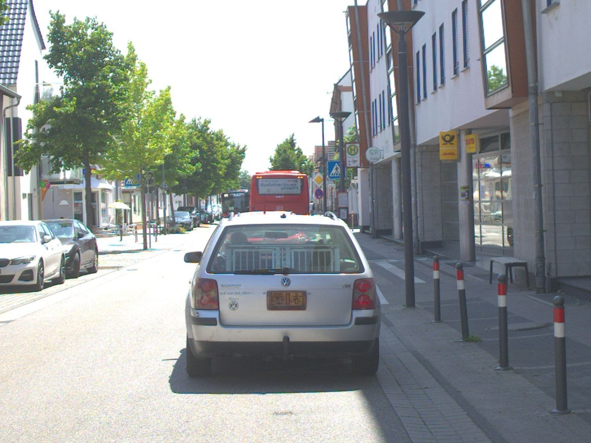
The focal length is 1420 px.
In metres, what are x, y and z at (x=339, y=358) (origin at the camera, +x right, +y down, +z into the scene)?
(0.38, 1.15, 12.07)

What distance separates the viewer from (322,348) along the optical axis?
11.7 metres

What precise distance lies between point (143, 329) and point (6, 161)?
33.5m

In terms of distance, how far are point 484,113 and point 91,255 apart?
10563 millimetres

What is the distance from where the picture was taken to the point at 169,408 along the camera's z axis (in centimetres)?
1073

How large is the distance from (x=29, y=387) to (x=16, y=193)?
40.7 meters

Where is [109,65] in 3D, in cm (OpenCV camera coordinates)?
(-526, -437, 4014)

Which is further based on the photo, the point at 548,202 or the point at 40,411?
the point at 548,202

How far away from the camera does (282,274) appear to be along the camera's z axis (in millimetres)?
11738

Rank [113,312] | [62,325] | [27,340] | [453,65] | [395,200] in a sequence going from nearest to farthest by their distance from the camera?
[27,340], [62,325], [113,312], [453,65], [395,200]

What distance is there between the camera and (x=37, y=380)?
12930 millimetres

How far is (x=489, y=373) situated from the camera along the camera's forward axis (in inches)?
491

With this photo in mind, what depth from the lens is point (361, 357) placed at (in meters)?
11.9

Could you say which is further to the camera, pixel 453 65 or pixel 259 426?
pixel 453 65

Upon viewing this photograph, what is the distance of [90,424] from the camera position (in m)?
9.93

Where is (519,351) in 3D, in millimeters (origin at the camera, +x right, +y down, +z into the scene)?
(2009, 1153, 12780)

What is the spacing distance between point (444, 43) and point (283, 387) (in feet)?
85.0

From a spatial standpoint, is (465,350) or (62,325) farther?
(62,325)

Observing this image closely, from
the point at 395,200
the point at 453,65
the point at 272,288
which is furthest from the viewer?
the point at 395,200

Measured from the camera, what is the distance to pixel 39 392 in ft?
39.1

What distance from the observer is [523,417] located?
10.1 metres

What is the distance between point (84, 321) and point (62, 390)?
7623 millimetres

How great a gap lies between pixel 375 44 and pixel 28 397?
5093 cm
